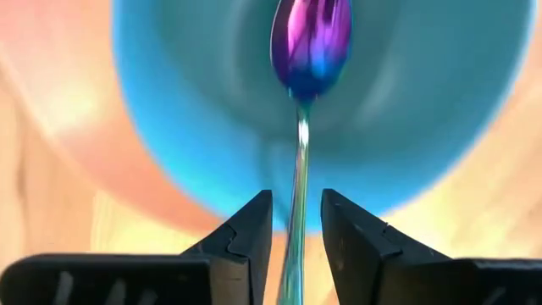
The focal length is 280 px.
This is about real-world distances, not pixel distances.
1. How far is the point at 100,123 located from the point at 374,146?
0.163 metres
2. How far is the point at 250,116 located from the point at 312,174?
0.052 metres
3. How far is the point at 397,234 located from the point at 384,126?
0.103 metres
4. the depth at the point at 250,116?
0.170 metres
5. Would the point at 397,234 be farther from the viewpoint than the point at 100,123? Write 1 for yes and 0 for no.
0
